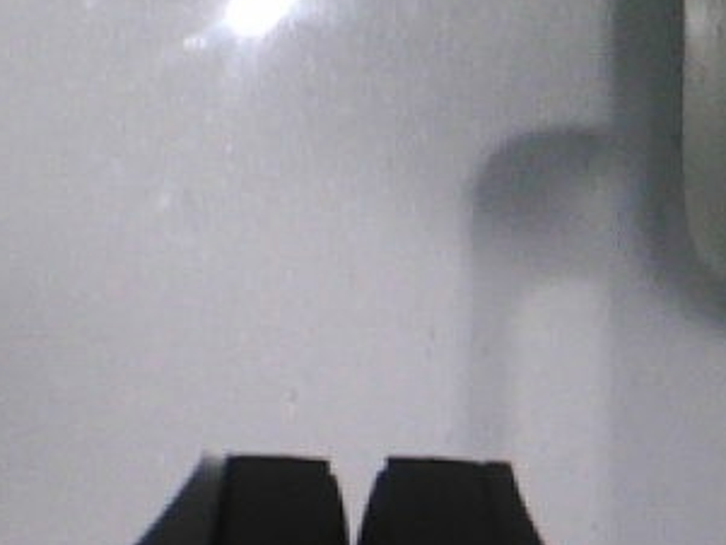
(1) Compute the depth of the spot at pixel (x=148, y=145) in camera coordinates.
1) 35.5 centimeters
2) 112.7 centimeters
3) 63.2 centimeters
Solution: 1)
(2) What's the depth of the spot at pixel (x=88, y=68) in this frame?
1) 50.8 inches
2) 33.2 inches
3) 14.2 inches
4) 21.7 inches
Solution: 3)
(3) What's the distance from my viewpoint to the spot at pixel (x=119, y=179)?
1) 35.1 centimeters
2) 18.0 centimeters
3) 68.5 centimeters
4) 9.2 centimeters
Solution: 1)
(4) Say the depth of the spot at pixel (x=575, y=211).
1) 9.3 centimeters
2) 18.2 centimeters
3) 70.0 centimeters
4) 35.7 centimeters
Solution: 4)
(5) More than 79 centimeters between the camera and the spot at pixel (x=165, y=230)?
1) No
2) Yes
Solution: 1)
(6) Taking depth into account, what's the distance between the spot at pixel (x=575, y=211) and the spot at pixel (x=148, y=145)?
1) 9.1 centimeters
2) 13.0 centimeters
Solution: 2)
